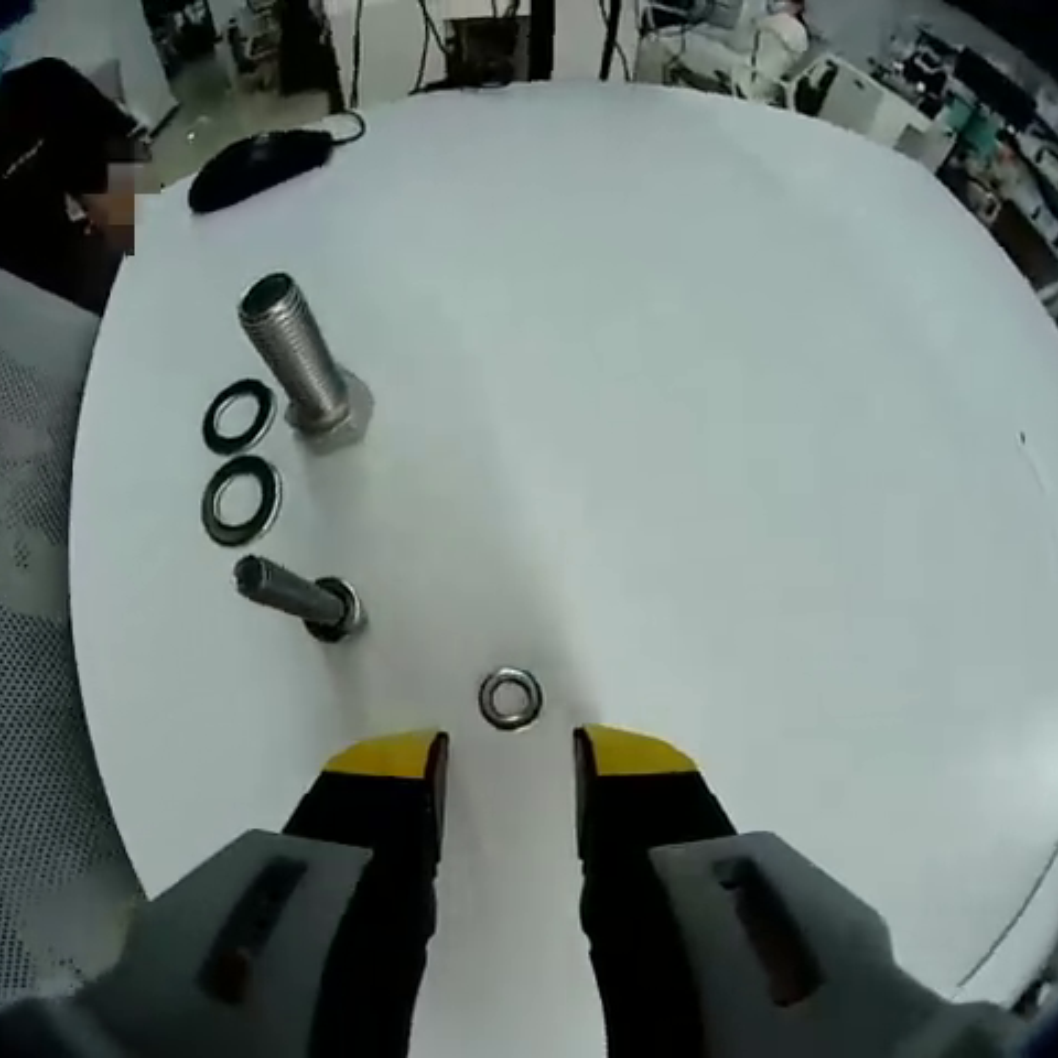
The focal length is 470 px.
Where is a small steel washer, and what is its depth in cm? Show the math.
Position in the image: (508, 677)
Edges: (479, 698), (541, 698)
Span in pixels = 541 - 479 = 62 px
Physical span: about 1.9 cm
Distance = focal length * physical span / span in pixels = 470 * 1.9 / 62 = 14.4 cm
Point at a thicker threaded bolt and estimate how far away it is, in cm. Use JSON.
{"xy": [281, 329], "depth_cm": 10.7}
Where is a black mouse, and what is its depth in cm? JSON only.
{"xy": [267, 159], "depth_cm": 21.7}
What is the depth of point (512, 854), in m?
0.120
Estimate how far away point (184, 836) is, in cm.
12.0
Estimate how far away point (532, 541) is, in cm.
15.0
